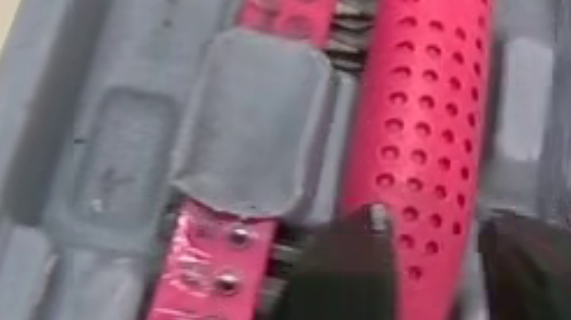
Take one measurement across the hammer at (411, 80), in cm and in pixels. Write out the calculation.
Real span ≈ 2.2 cm
Edge pixels: (363, 73), (486, 93)
Span in pixels = sqrt((486 - 363)^2 + (93 - 73)^2) = 125 px
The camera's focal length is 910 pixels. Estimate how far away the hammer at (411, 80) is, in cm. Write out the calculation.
Distance from the camera = focal length * real span / span in pixels = 910 * 2.2 / 125 = 16.0 cm
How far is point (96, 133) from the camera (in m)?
0.16
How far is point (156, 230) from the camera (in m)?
0.15
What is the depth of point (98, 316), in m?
0.14
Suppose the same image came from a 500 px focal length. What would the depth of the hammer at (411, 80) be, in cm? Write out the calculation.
Distance from the camera = focal length * real span / span in pixels = 500 * 2.2 / 125 = 8.8 cm
